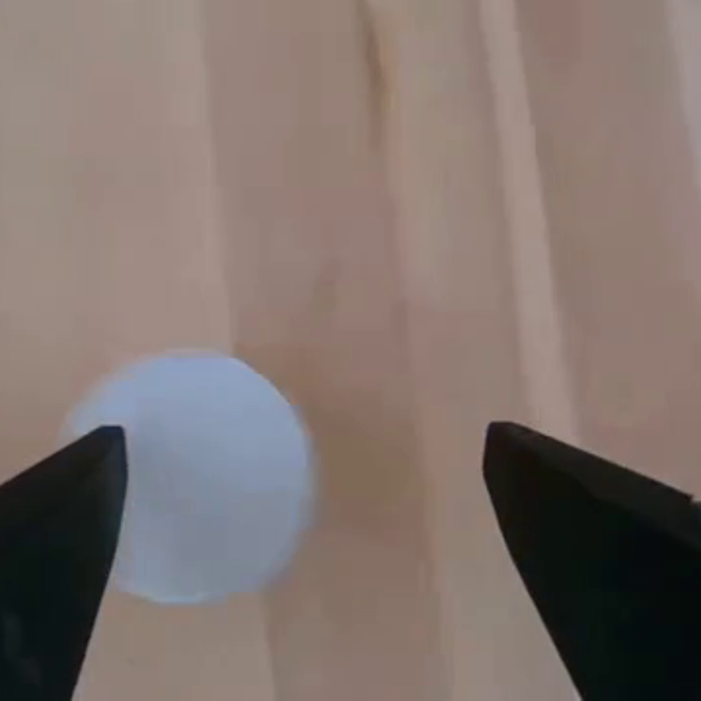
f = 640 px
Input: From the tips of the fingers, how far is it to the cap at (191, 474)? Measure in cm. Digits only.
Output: 2.3
